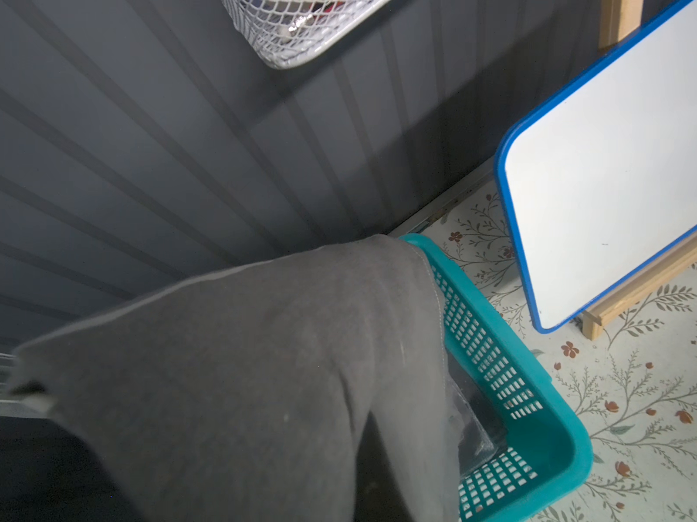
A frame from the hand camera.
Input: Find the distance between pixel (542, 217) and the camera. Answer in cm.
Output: About 21.6 centimetres.
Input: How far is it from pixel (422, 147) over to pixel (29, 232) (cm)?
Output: About 44.2 centimetres.
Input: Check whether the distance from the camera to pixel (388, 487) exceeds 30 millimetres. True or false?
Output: True.
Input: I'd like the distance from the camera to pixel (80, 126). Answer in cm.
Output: About 22.0 centimetres.
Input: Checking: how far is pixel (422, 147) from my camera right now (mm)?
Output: About 420 millimetres.
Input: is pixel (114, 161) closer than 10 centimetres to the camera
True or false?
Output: False.
